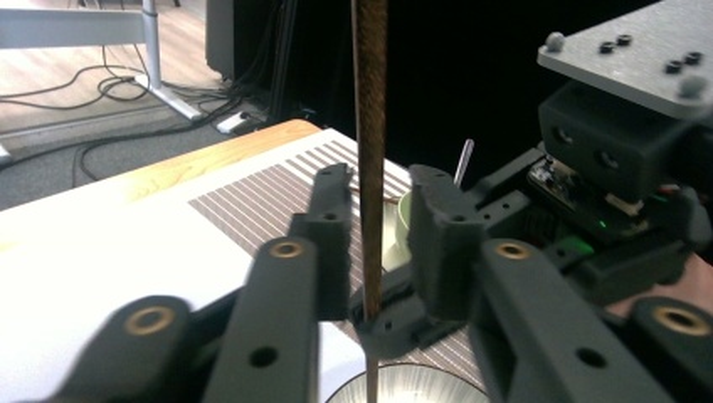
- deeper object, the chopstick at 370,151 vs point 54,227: point 54,227
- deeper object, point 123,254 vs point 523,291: point 123,254
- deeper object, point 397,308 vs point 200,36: point 200,36
